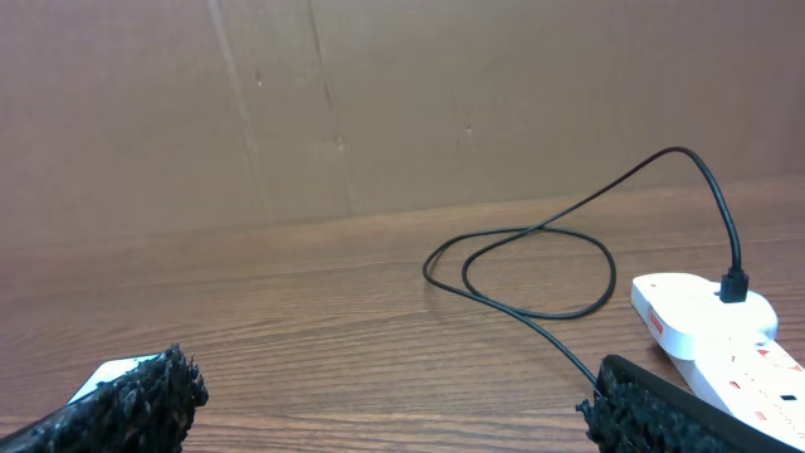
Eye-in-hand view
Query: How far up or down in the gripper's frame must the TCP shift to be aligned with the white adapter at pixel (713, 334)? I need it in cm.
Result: 10.5 cm down
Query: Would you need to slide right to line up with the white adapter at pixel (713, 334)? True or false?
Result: True
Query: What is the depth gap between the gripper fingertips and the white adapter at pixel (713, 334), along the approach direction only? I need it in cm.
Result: 14.2 cm
